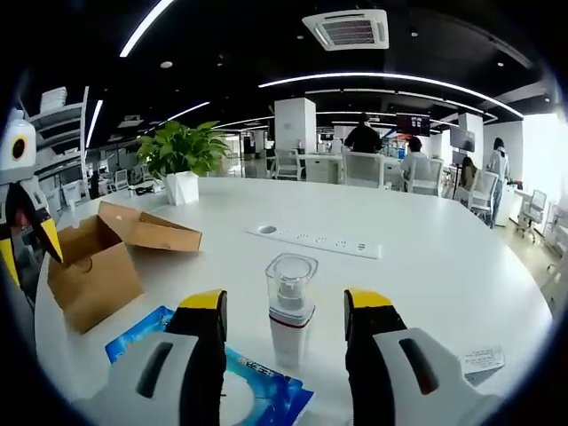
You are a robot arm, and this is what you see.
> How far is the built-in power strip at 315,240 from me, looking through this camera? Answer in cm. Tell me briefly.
The camera sees the built-in power strip at 315,240 at a depth of 38.0 centimeters.
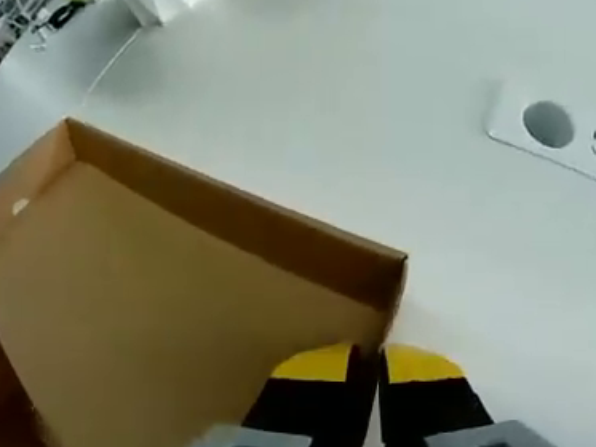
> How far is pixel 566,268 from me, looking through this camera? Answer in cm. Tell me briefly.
The camera sees pixel 566,268 at a depth of 14.9 centimeters.
